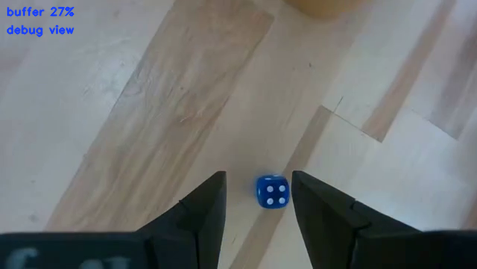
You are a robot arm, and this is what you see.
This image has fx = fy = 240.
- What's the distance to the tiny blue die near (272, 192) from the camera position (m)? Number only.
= 0.118
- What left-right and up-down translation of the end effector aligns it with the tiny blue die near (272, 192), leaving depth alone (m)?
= right: 0.006, then down: 0.011
